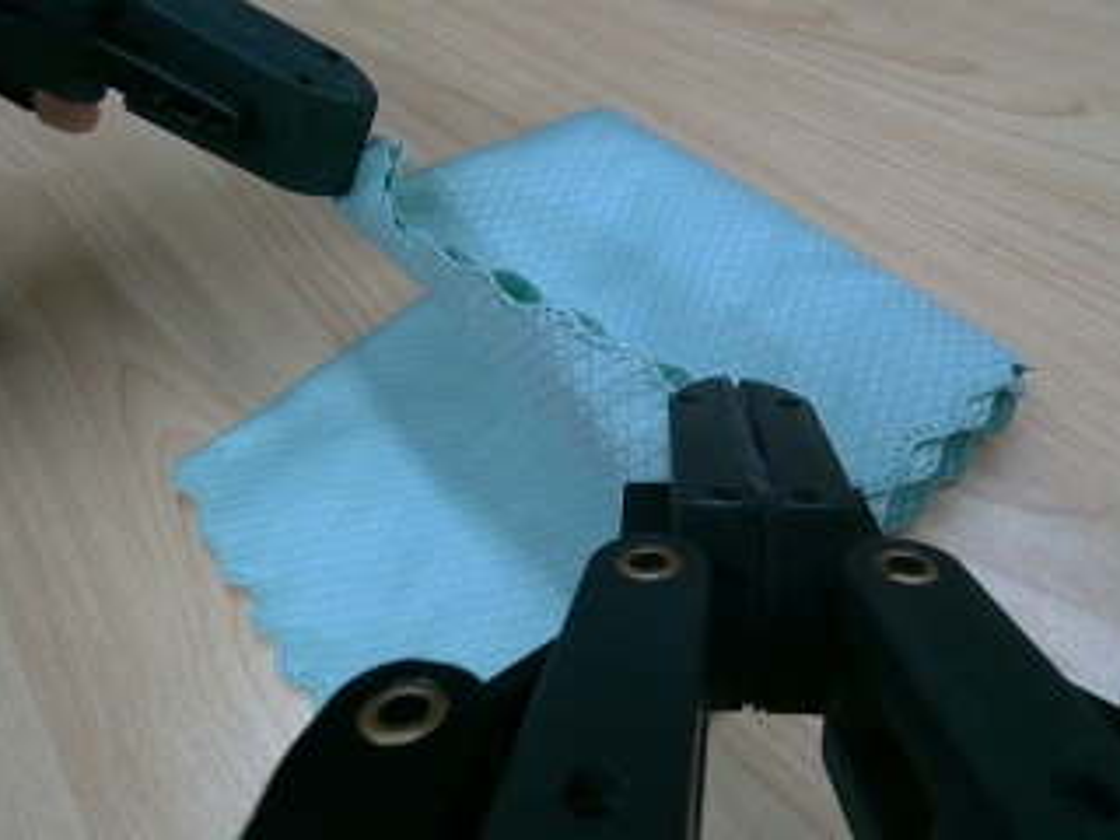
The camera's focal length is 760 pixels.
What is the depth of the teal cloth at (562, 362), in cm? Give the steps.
Real span ≈ 15.6 cm
Edge pixels: (192, 494), (861, 256)
Span in pixels = sqrt((861 - 192)^2 + (494 - 256)^2) = 710 px
Distance = focal length * real span / span in pixels = 760 * 15.6 / 710 = 16.7 cm
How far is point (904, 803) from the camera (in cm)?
6.1
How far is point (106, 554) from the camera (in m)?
0.168
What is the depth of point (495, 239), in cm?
16.6
